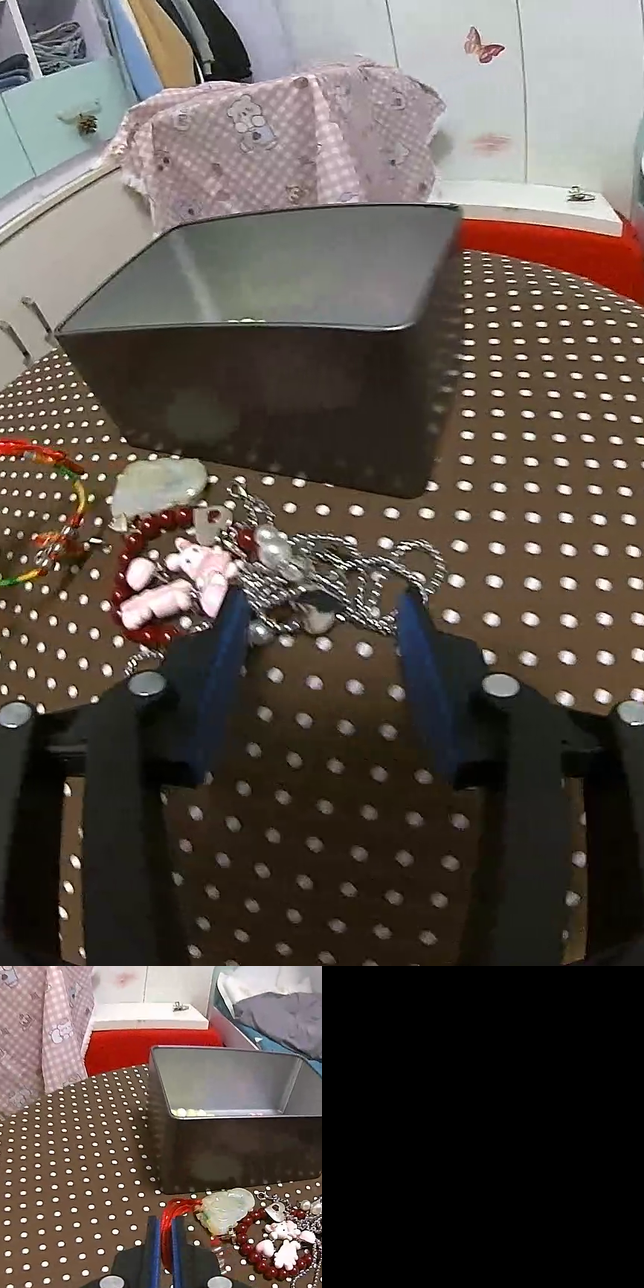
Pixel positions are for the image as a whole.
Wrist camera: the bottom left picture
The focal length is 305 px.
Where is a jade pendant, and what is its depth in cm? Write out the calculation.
Position in the image: (225, 1207)
Edge pixels: (211, 1194), (238, 1221)
Span in the image = √((238 − 211)² + (1221 − 1194)²) = 38 px
Real span ≈ 2.6 cm
Depth = focal length × real span ÷ span in the image = 305 × 2.6 ÷ 38 = 20.9 cm
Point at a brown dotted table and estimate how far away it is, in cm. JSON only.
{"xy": [26, 1220], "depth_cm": 18.5}
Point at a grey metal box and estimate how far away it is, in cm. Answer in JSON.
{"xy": [243, 1121], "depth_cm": 17.6}
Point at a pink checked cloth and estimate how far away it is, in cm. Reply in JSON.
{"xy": [1, 1008], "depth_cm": 73.2}
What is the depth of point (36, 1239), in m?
0.175
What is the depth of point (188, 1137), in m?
0.178
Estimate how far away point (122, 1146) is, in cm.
24.4
